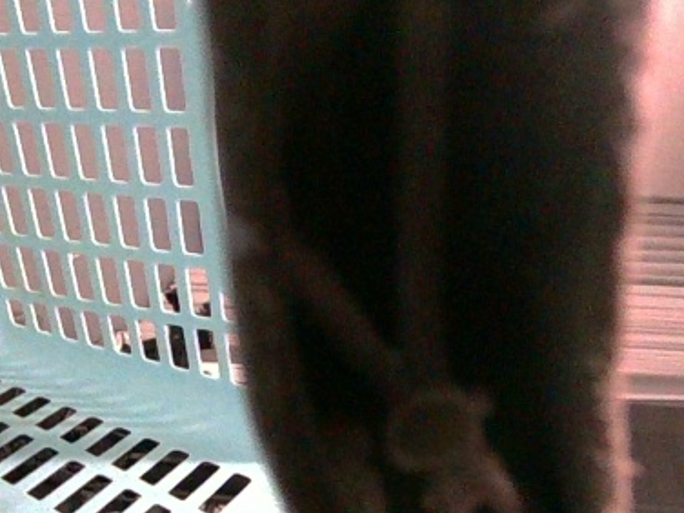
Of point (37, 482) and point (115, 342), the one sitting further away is point (115, 342).
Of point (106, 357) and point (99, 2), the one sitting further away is point (106, 357).
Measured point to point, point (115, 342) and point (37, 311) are 5.1 cm apart.
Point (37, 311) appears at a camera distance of 34.0 cm.
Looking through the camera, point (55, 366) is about 32.7 cm away.
